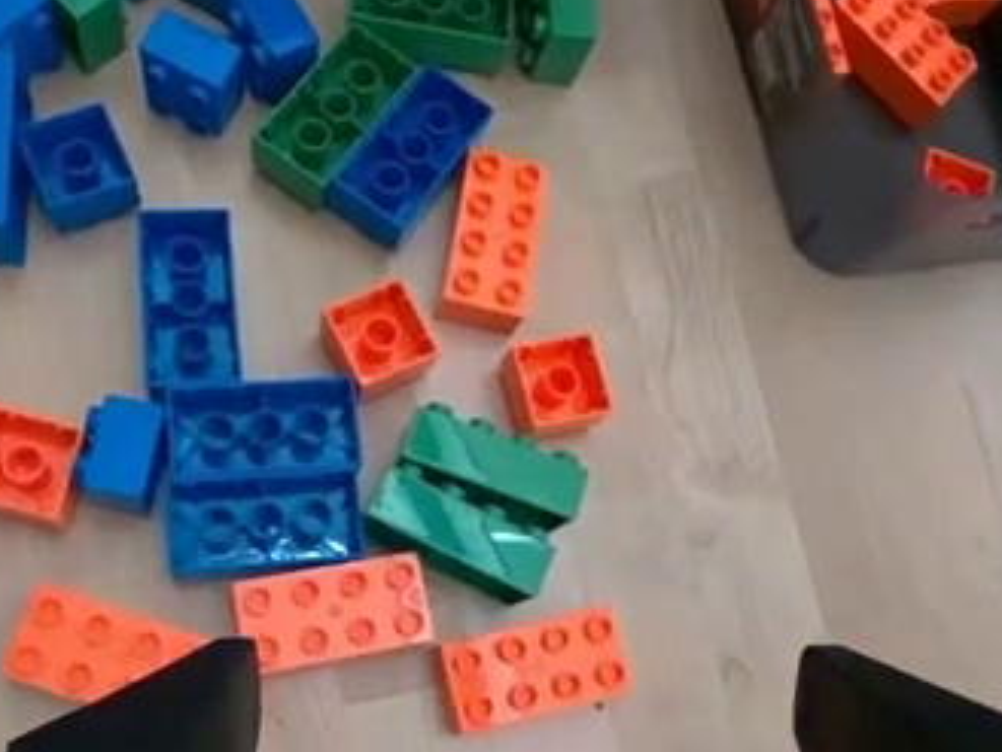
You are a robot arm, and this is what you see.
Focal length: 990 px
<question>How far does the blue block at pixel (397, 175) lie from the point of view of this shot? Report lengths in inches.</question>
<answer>Approximately 14.2 in.</answer>
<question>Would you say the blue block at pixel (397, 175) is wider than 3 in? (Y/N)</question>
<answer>N</answer>
